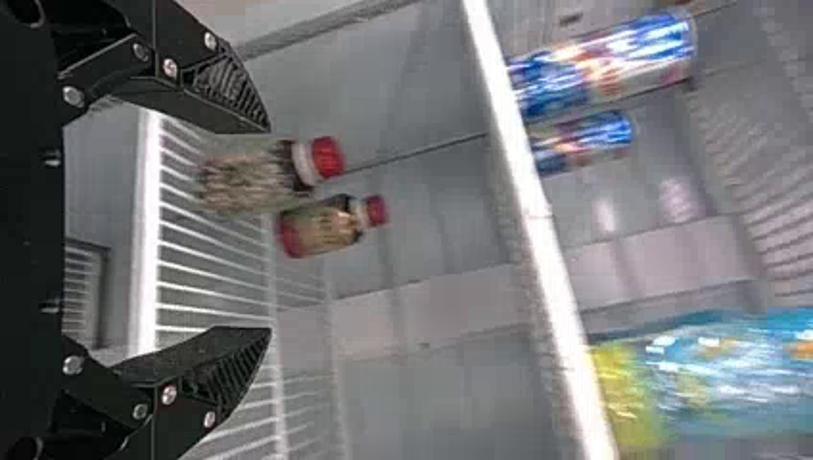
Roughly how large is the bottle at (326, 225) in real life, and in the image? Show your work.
Actual span: about 12.6 cm
Edge pixels: (281, 240), (383, 207)
Span in pixels = sqrt((383 - 281)^2 + (240 - 207)^2) = 107 px
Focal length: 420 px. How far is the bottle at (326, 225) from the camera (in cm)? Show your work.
Distance from the camera = focal length * actual span / span in pixels = 420 * 12.6 / 107 = 49.5 cm
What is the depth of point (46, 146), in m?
0.084
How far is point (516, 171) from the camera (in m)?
0.256
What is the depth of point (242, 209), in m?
0.380
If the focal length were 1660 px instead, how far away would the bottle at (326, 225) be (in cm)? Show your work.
Distance from the camera = focal length * actual span / span in pixels = 1660 * 12.6 / 107 = 195.5 cm
